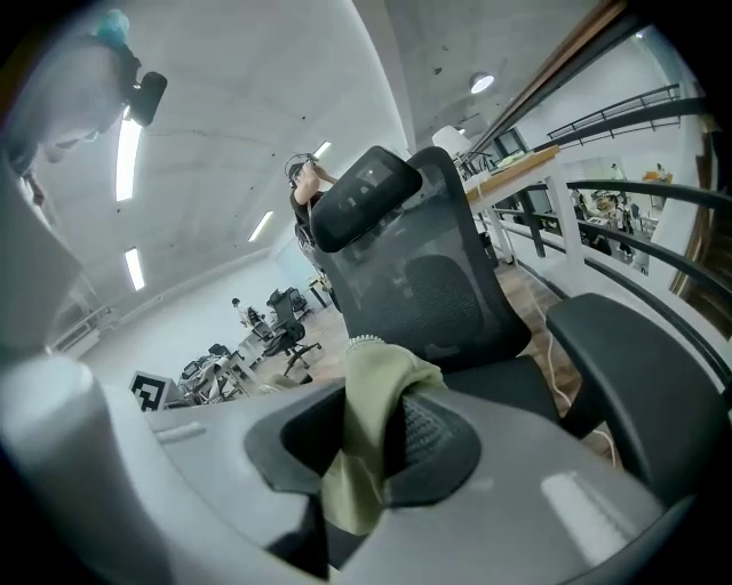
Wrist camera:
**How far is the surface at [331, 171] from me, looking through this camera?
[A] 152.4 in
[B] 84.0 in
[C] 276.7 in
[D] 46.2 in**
A

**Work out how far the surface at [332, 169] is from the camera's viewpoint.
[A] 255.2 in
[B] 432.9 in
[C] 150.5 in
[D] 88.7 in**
C

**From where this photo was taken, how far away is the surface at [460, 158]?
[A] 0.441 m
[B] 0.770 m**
B

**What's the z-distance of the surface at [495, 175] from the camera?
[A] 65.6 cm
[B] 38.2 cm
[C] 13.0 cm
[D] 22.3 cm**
B

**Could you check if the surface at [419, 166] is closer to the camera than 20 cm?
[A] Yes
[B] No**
B

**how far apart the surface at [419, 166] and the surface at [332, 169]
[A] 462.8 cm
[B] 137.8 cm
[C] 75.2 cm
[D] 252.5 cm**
A

